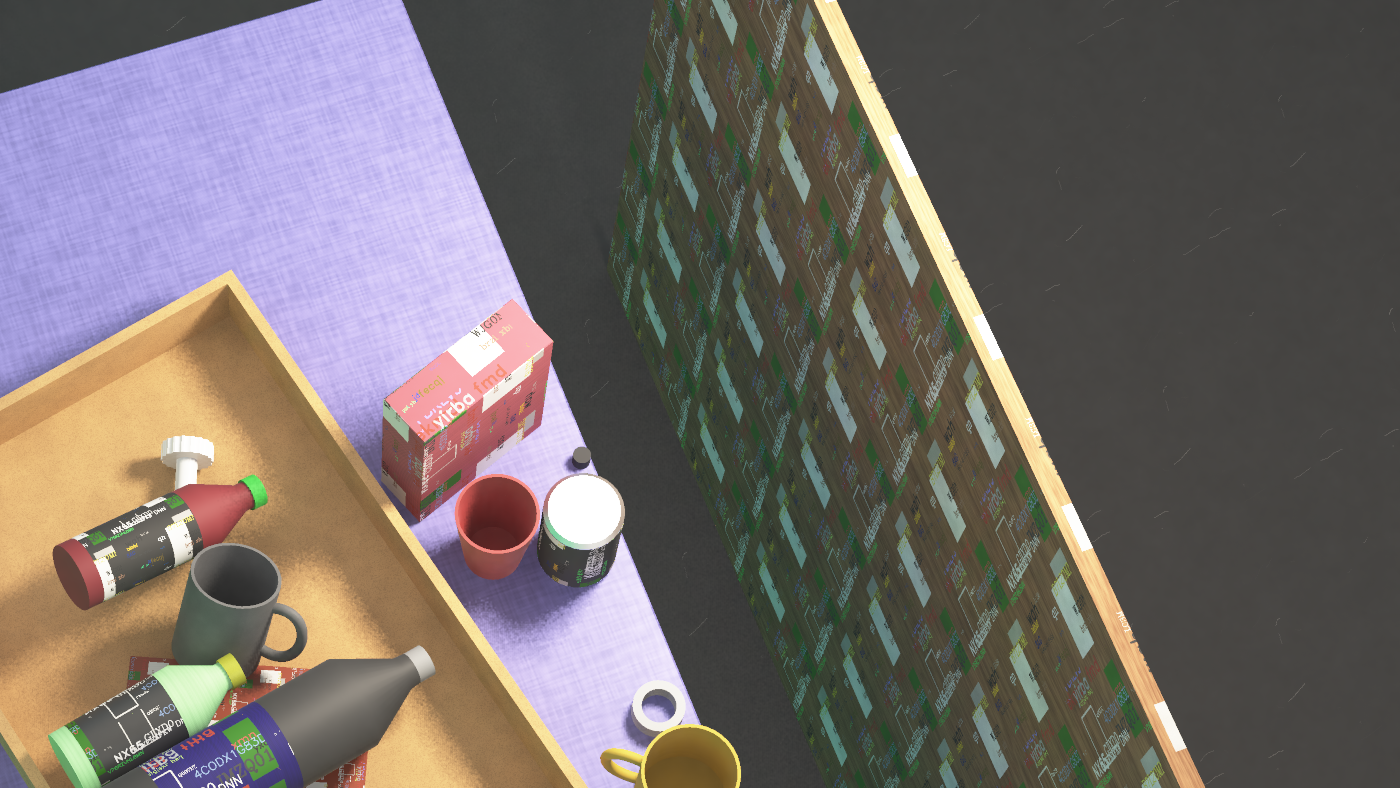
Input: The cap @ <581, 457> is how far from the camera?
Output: 2.91 m
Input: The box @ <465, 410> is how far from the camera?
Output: 2.72 m
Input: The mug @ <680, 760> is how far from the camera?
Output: 2.81 m
